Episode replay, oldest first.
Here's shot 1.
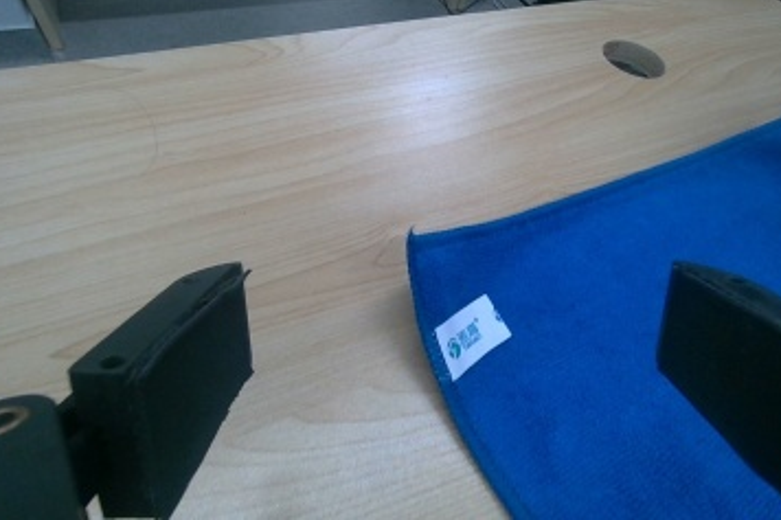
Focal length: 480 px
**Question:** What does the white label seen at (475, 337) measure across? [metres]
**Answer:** 0.020 m

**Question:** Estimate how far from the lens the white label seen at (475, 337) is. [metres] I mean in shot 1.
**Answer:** 0.192 m

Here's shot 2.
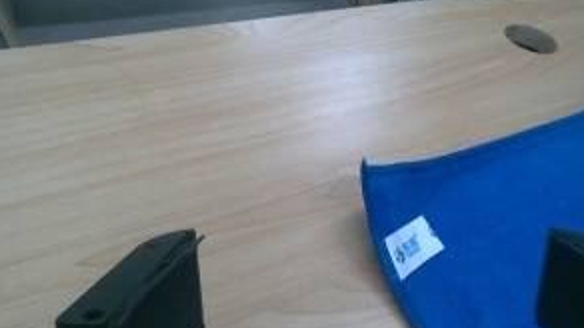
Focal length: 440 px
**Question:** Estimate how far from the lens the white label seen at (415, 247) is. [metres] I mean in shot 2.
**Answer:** 0.215 m

